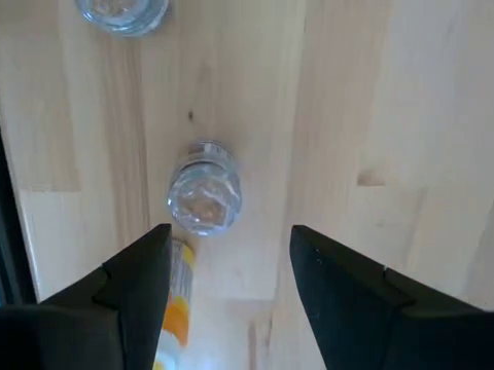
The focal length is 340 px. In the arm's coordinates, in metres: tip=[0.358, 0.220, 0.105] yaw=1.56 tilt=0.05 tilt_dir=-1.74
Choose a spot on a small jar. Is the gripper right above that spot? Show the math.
Small jar: at (204, 197)
Where the gripper would land: (229, 164)
Offset right in the image: about -0.013 m
Offset up in the image: about -0.010 m
Image right, in the arm's axes = (cos(yaw), sin(yaw)) = (cos(1.56), sin(1.56)) = (0.011, 1.000)
Image up, in the arm's axes = (-sin(yaw), cos(yaw)) = (-1.000, 0.011)
Move = offset right * image right + offset up * image up = -0.013 * (0.011, 1.000) + (-0.010) * (-1.000, 0.011) = (0.010, -0.013) m
Goal = tip + move = (0.358, 0.220) + (0.010, -0.013) = (0.368, 0.207) m
Distance to move = sqrt(0.010^2 + (-0.013)^2) = 0.016 m
Lined up (within 0.02 m)? 0.016 < 0.02, so yes
